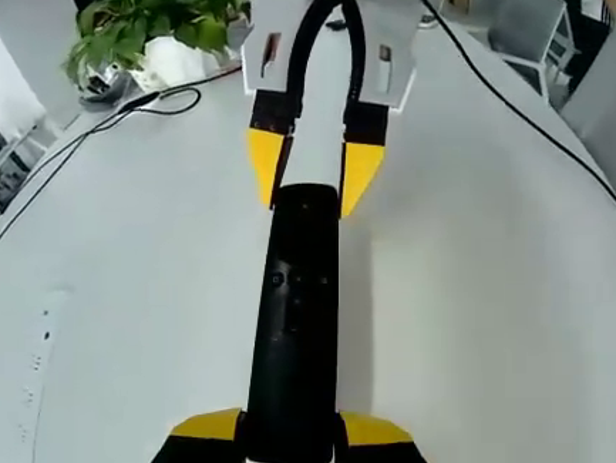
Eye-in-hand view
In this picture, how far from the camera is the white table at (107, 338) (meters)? 0.201 m
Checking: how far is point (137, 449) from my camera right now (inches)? 5.5 in
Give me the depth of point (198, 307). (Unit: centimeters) 20.3 cm
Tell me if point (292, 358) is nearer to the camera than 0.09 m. no
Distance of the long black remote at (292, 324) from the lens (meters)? 0.124 m
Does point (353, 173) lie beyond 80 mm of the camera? yes
